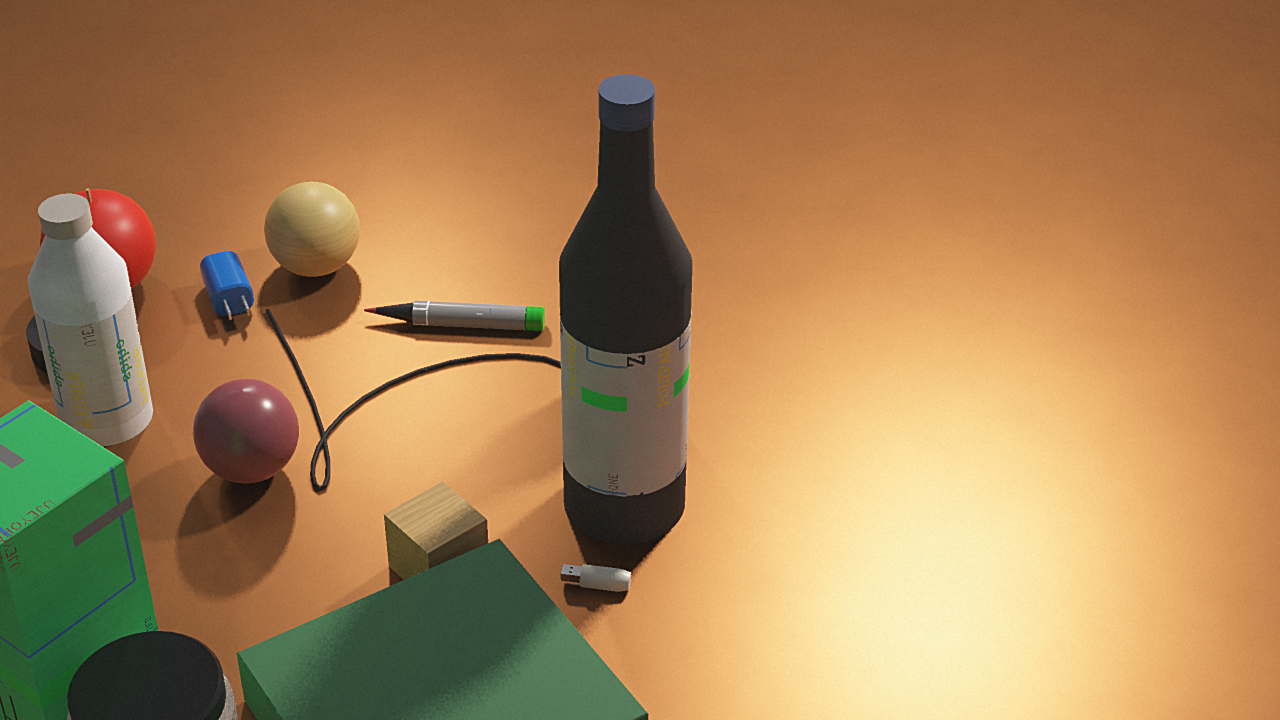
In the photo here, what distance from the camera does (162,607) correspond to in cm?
121.9

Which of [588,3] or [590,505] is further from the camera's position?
[588,3]

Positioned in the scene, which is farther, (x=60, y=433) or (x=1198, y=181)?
(x=1198, y=181)

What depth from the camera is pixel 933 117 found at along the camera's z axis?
163.7 cm

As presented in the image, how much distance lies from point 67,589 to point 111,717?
68mm

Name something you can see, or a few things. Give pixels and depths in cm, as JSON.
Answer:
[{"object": "marker", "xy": [466, 315], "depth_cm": 141.4}]

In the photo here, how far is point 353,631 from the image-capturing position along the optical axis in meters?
1.151

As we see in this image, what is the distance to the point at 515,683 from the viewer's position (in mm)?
1122

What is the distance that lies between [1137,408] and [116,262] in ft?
2.177

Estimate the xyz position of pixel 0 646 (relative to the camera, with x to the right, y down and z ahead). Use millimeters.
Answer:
(-313, 140, 1014)

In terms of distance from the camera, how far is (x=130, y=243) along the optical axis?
141.0 cm

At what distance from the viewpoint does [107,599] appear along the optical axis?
1.027 metres

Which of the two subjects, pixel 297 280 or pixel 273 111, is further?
pixel 273 111

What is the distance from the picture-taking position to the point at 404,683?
1.121 metres

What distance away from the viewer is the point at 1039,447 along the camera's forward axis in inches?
52.55

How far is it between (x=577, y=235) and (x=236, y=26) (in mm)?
690

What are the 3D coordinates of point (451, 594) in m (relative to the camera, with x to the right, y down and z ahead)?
(-0.107, 0.133, 1.173)

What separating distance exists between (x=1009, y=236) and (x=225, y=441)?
1.962 feet
